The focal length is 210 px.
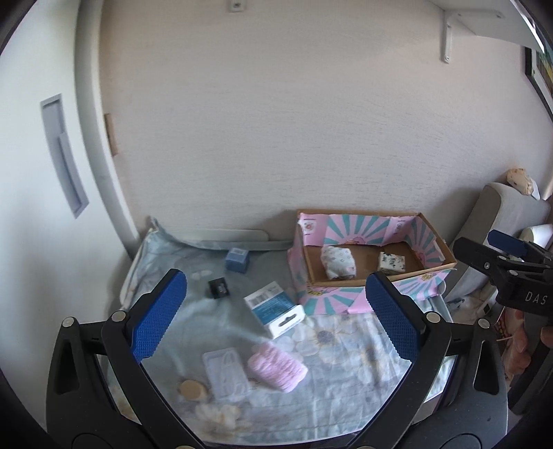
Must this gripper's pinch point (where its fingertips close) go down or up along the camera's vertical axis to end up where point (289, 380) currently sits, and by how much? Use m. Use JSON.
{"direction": "down", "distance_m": 0.189}

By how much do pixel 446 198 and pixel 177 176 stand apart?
600 millimetres

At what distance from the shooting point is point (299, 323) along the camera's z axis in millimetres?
341

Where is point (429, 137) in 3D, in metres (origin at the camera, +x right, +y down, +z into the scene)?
(0.290, -0.166, 0.305)

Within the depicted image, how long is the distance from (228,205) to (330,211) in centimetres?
20.2

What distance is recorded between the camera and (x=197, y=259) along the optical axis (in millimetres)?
443

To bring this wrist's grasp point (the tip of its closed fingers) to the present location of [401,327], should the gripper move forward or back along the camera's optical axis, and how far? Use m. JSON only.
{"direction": "back", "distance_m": 0.062}

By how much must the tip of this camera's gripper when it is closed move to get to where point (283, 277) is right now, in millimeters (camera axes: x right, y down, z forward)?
(12, 72, 290)

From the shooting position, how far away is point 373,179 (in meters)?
0.374

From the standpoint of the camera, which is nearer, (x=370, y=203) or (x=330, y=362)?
(x=330, y=362)

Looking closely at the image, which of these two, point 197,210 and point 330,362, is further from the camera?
point 197,210

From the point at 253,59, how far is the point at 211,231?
0.345 meters

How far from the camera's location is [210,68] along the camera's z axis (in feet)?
0.803

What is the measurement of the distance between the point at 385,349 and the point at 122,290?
0.525 meters

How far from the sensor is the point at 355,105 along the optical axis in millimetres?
287

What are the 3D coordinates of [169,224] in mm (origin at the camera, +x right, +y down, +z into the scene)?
(-240, -1, 430)

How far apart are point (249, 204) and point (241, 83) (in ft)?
0.739

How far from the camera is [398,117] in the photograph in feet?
0.957

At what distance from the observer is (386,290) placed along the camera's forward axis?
85 millimetres

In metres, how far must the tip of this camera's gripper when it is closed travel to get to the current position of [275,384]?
0.226

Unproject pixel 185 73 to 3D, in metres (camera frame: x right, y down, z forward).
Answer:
(-0.142, -0.234, 0.245)

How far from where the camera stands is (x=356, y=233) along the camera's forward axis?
1.457ft

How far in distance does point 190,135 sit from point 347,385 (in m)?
0.479

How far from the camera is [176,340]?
297mm
